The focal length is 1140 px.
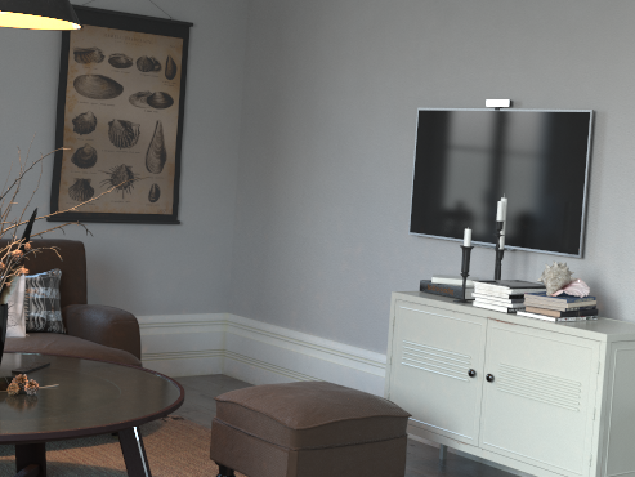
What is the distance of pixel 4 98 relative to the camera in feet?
19.2

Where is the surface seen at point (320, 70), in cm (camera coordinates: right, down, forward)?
(2, -90, 612)

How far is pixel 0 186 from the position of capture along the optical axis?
5.90 m

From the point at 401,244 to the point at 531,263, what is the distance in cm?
85

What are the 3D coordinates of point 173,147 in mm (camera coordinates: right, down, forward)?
(-805, -509, 6434)

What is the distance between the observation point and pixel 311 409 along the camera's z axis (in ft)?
13.1

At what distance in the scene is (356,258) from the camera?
5859 mm

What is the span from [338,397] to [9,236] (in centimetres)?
251

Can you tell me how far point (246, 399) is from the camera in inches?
163

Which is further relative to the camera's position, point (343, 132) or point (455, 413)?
point (343, 132)

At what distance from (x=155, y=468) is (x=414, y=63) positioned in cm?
227

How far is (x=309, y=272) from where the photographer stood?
6173mm

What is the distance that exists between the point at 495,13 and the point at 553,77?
47 cm

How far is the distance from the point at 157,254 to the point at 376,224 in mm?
1420

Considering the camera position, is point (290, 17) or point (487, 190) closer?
point (487, 190)

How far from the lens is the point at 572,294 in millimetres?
4244

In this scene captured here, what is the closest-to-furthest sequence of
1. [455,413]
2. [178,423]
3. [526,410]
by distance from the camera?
[526,410]
[455,413]
[178,423]

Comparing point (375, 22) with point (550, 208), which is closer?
point (550, 208)

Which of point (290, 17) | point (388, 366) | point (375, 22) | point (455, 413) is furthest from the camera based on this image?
point (290, 17)

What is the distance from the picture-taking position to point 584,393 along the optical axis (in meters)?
4.01

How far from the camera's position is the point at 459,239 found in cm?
521

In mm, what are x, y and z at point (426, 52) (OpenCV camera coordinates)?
(526, -894, 5449)

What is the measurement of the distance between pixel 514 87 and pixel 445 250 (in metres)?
0.85
